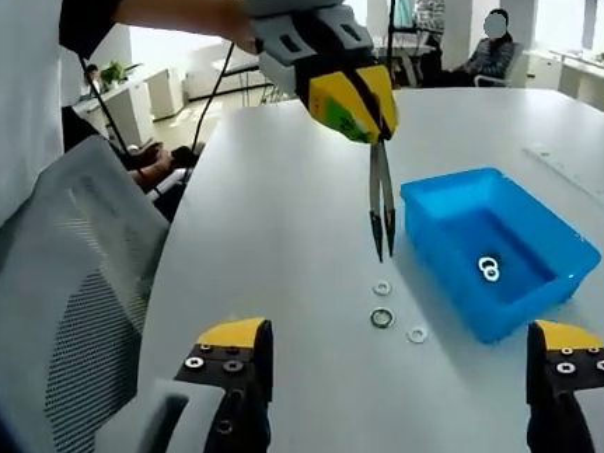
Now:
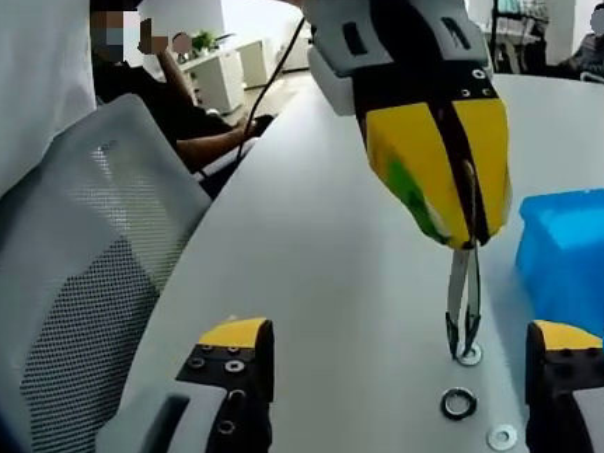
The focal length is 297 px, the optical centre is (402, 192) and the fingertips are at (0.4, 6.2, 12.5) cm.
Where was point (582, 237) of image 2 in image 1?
[452, 207]
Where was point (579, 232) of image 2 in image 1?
[449, 203]
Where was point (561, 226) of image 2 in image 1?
[432, 200]
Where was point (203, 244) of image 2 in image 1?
[172, 258]
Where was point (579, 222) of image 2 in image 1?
[448, 196]
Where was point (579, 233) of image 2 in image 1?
[449, 204]
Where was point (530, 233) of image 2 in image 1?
[410, 208]
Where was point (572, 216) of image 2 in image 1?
[442, 193]
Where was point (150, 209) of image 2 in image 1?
[120, 235]
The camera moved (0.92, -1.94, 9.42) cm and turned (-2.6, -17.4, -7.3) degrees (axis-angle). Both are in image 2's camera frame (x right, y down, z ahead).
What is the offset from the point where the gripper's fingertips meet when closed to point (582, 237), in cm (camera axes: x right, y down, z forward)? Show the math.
Same point in image 1: (452, 207)
Lens distortion: too large to triangulate
Depth by eye ~ 19.7 cm
Right of the camera ~ 13.9 cm
Down from the camera ~ 3.5 cm
From the fingertips = (right, down, depth) - fingertips = (13.9, 3.5, 19.7) - (0.4, 6.2, 12.5) = (13.5, -2.7, 7.2) cm
Between the fingers? no
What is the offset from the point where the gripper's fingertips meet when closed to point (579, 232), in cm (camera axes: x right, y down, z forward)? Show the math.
Same point in image 1: (449, 203)
Lens distortion: too large to triangulate
Depth by eye ~ 19.4 cm
Right of the camera ~ 13.3 cm
Down from the camera ~ 3.0 cm
From the fingertips = (right, down, depth) - fingertips = (13.3, 3.0, 19.4) - (0.4, 6.2, 12.5) = (12.9, -3.2, 6.9) cm
Between the fingers? no
